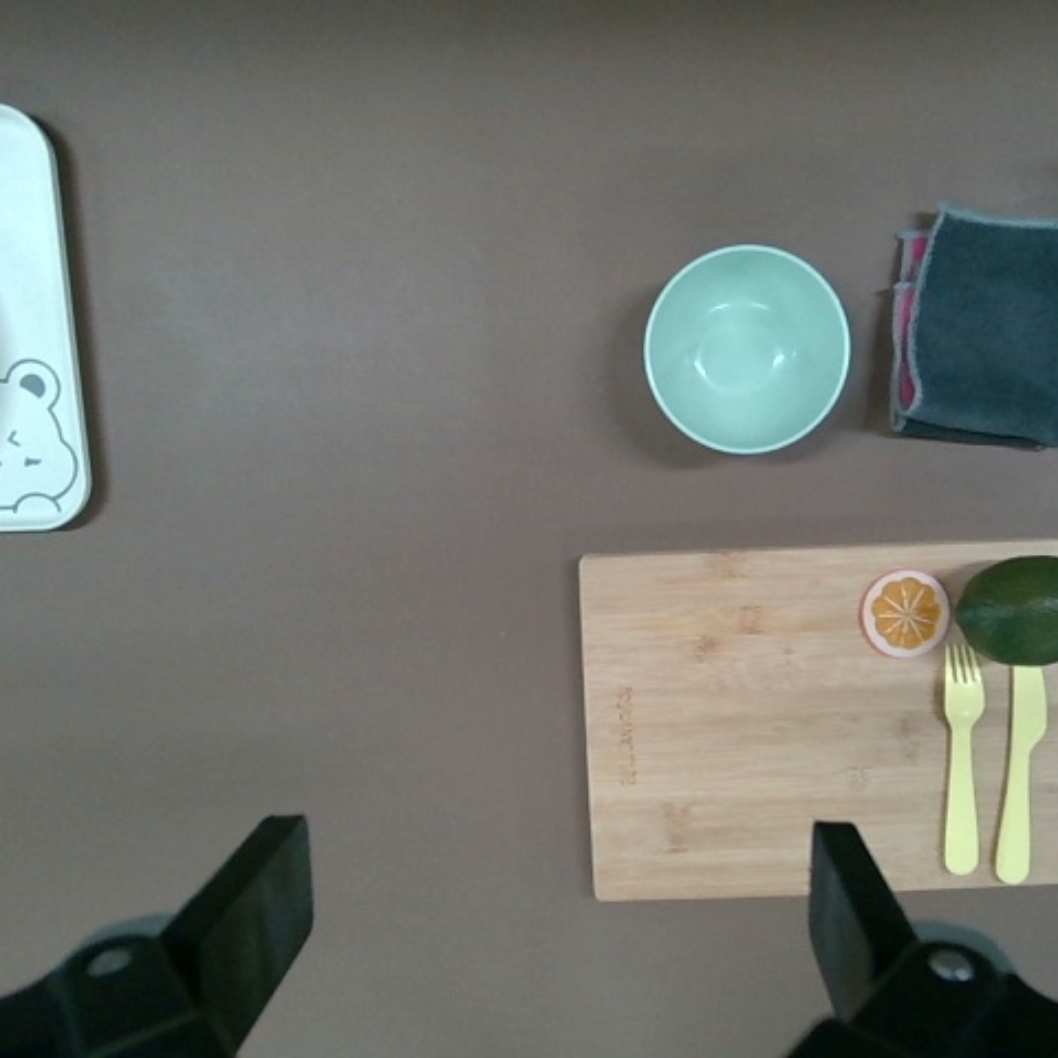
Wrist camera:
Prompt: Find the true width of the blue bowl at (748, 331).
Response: 0.12 metres

